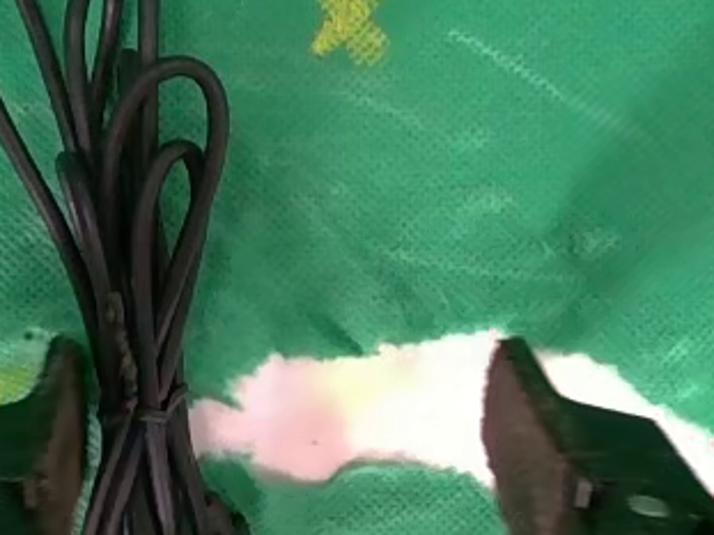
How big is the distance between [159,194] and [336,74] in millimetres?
35

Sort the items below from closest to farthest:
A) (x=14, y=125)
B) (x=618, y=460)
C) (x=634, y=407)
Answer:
(x=618, y=460), (x=14, y=125), (x=634, y=407)

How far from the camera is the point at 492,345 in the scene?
172 millimetres

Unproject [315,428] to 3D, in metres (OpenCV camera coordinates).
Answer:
(-0.007, 0.027, 0.169)

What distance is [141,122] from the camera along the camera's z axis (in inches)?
5.98

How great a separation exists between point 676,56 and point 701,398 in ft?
0.189

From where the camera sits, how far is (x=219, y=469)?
0.549 feet

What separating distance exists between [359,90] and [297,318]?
0.038m

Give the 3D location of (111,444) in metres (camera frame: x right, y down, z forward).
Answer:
(-0.039, 0.028, 0.153)

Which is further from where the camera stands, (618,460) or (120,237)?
(120,237)

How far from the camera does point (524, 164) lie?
0.170 meters

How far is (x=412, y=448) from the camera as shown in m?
0.173

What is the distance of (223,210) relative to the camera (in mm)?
162

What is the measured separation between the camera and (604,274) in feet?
0.572

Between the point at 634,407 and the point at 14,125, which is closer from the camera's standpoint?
the point at 14,125

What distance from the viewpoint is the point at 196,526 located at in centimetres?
15.9

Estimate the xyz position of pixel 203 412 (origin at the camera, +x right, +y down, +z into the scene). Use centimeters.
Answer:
(-2.6, 2.4, 16.6)

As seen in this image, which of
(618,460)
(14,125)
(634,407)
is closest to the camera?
(618,460)

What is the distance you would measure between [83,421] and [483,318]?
68mm

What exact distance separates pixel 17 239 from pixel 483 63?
0.262 ft

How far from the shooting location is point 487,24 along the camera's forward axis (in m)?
0.166

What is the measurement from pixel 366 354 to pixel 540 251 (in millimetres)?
33

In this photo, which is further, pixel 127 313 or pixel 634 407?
pixel 634 407
